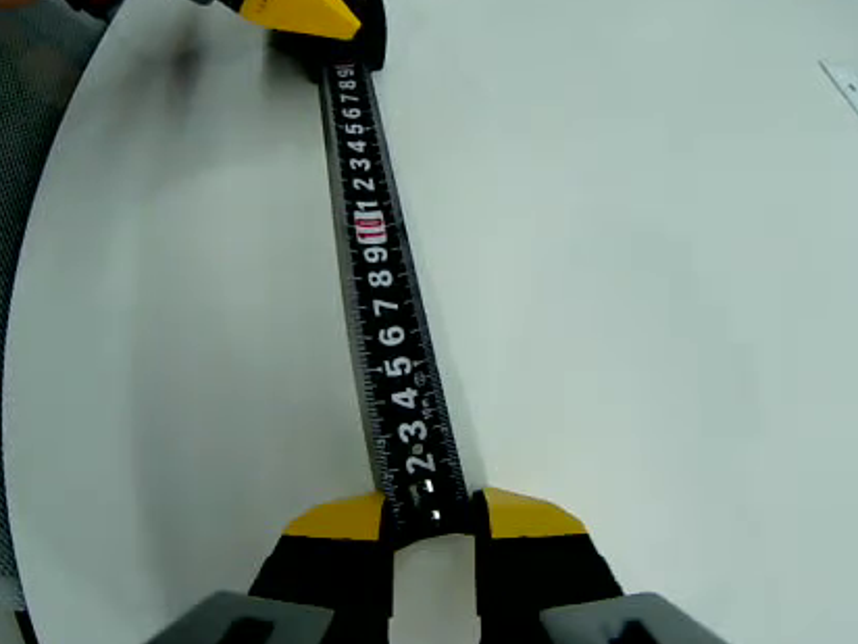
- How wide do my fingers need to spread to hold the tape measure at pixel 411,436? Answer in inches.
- The tape measure at pixel 411,436: about 0.9 inches.
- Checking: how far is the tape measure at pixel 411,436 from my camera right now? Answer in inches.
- The camera is 4.5 inches from the tape measure at pixel 411,436.
